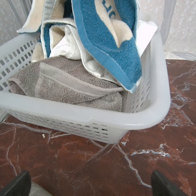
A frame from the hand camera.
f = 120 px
> left/right distance from the fingertips to the blue-and-cream towel at x=105, y=47
(Unit: cm)
Right by 2.4 cm
> tcp to the blue-and-cream towel at x=105, y=47 along the approach axis, how far
(Unit: cm)
13.4 cm
> Find the gripper-frame vertical offset from the pointing axis to the blue-and-cream towel at x=105, y=47. (Unit: cm)
Up by 8.2 cm
